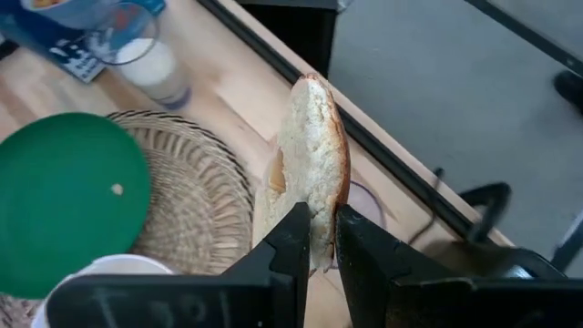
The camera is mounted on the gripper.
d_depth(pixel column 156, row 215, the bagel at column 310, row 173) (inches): 12.6
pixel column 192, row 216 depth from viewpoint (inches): 16.8
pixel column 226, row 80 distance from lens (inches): 19.4
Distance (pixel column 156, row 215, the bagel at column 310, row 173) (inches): 15.3
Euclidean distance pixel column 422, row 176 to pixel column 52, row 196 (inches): 21.5
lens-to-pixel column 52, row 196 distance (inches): 16.8
